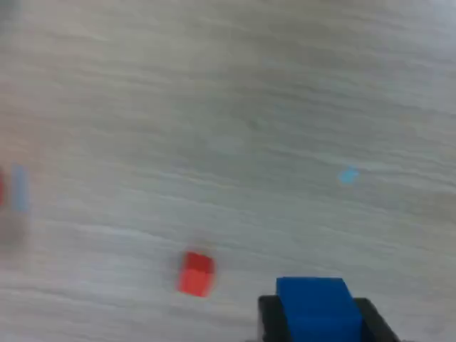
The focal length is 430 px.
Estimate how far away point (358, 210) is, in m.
0.36
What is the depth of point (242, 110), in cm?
33.3
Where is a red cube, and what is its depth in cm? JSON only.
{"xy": [197, 273], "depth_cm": 36.5}
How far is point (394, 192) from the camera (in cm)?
35.8
